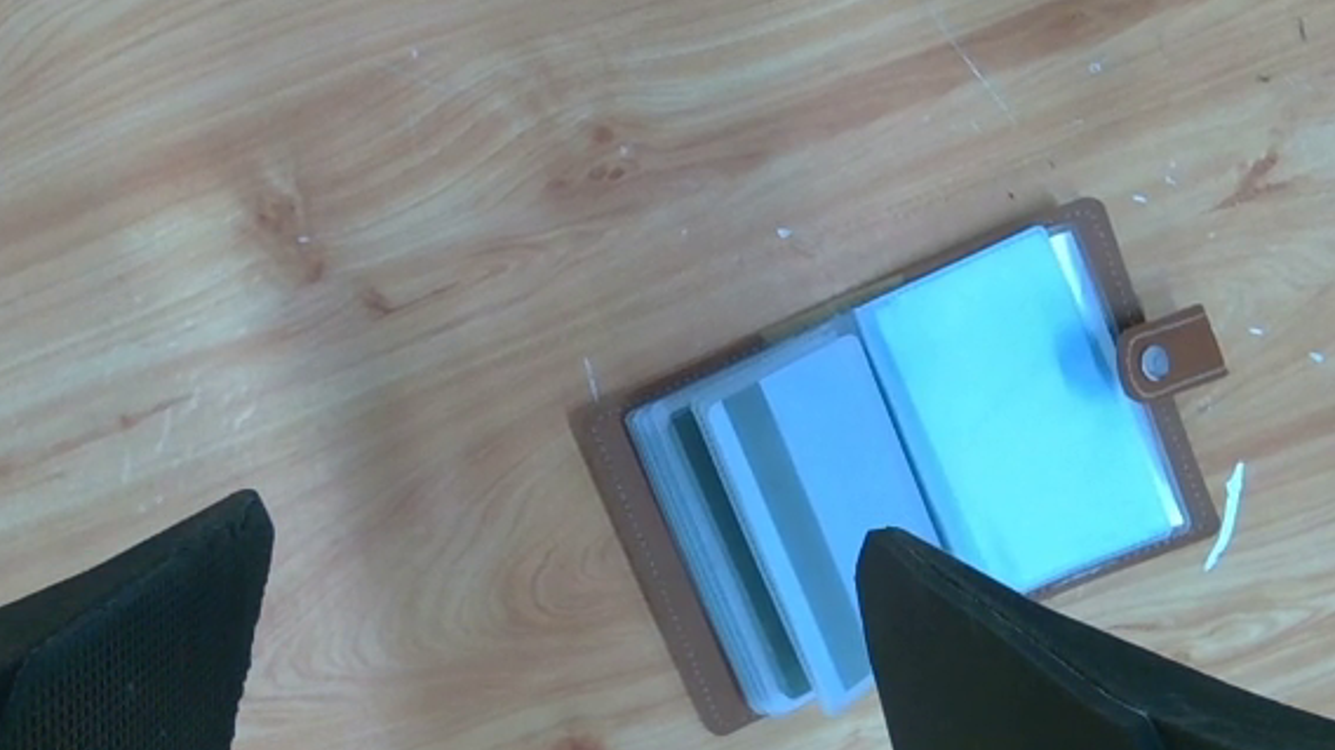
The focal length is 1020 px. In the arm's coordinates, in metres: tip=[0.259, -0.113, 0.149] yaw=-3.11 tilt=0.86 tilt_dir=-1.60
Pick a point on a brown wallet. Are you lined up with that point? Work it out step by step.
Brown wallet: pixel (1169, 351)
Spot straight below the gripper: (536, 465)
Gap right in the image ≈ 0.168 m
Gap up in the image ≈ 0.035 m
Image right, in the arm's axes = (cos(yaw), sin(yaw)) = (cos(-3.11), sin(-3.11)) = (-1.000, -0.032)
Image up, in the arm's axes = (-sin(yaw), cos(yaw)) = (0.032, -1.000)
Move = gap right × image right + gap up × image up = 0.168 × (-1.000, -0.032) + 0.035 × (0.032, -1.000) = (-0.167, -0.040) m
Target = tip + move = (0.259, -0.113) + (-0.167, -0.040) = (0.092, -0.153) m
Distance to move = √((-0.167)² + (-0.040)²) = 0.172 m
Lined up (within 0.02 m)? 0.172 ≥ 0.02, so no
